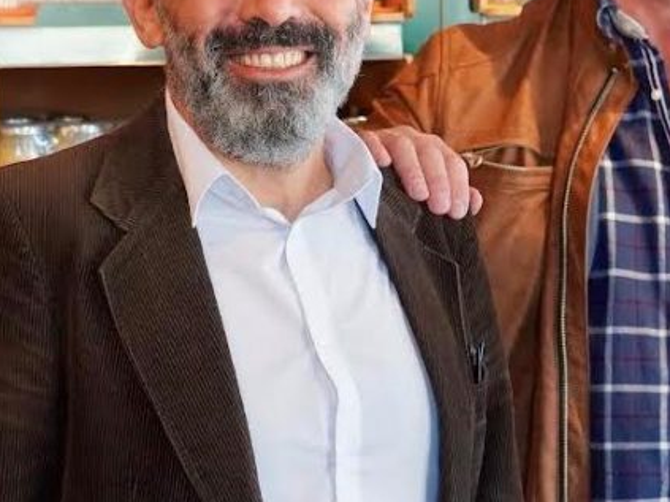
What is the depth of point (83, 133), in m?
2.680
